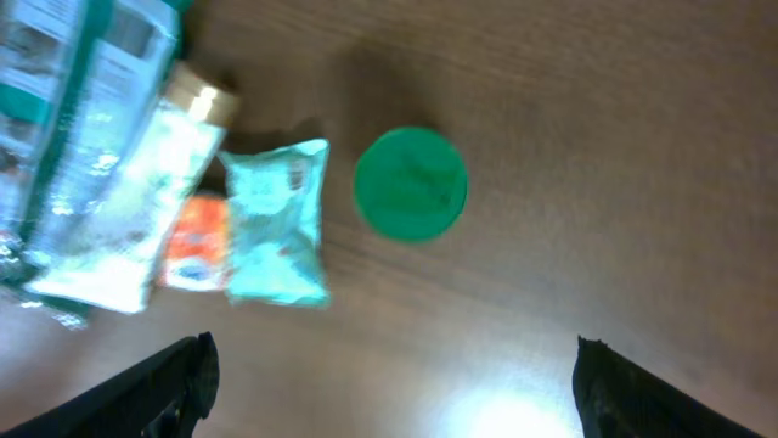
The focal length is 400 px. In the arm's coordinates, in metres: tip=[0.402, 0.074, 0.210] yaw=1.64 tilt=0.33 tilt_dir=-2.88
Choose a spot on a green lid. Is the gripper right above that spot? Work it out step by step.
Green lid: pixel (411, 172)
Spot straight below the gripper: (405, 232)
Gap right in the picture ≈ 0.005 m
Gap up in the picture ≈ 0.047 m
Picture right, in the arm's axes = (cos(yaw), sin(yaw)) = (cos(1.64), sin(1.64)) = (-0.069, 0.998)
Picture up, in the arm's axes = (-sin(yaw), cos(yaw)) = (-0.998, -0.069)
Move = gap right × picture right + gap up × picture up = 0.005 × (-0.069, 0.998) + 0.047 × (-0.998, -0.069) = (-0.047, 0.002) m
Goal = tip + move = (0.402, 0.074) + (-0.047, 0.002) = (0.355, 0.076) m
Distance to move = √((-0.047)² + 0.002²) = 0.047 m
Lined up (within 0.02 m)? 0.047 ≥ 0.02, so no
